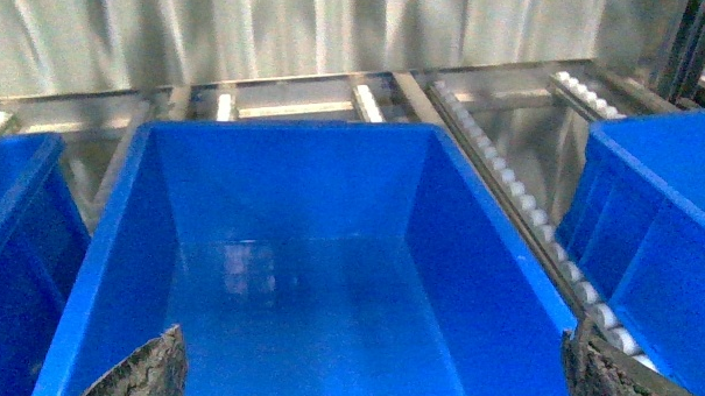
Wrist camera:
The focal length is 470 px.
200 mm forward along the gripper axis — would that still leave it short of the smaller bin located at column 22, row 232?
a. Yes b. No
a
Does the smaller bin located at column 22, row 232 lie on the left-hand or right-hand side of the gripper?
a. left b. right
a
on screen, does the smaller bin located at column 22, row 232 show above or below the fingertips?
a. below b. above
b
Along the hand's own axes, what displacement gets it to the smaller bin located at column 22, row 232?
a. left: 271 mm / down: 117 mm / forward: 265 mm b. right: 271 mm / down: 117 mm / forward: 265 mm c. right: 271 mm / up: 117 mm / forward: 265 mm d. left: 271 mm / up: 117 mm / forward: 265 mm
a
